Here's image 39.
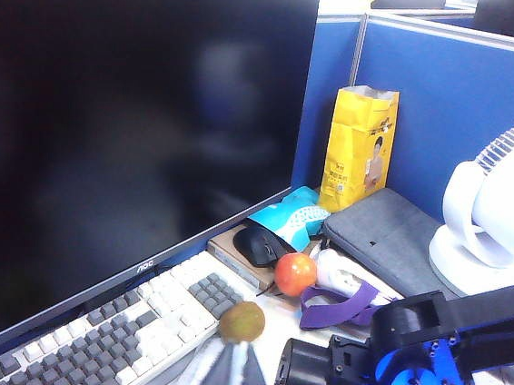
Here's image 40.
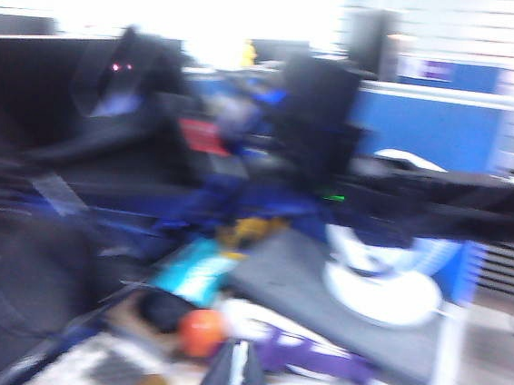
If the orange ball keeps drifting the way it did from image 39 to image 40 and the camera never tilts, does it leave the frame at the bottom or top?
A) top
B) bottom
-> B
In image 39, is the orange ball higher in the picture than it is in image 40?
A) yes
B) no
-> A
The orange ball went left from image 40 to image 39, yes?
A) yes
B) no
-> B
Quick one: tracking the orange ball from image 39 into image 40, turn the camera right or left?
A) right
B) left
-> B
